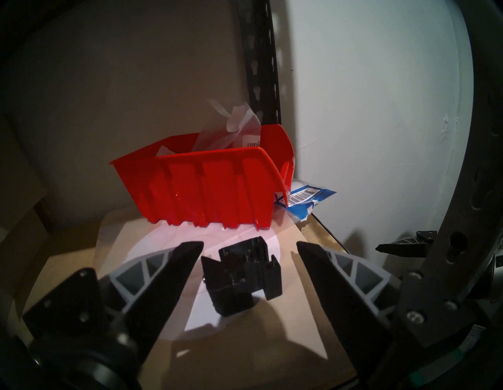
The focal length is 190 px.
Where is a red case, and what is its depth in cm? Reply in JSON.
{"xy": [228, 186], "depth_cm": 14.9}
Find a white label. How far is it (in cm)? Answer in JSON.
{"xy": [303, 195], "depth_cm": 20.2}
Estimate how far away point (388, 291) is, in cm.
6.6
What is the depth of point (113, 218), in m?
0.222
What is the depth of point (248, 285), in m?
0.099
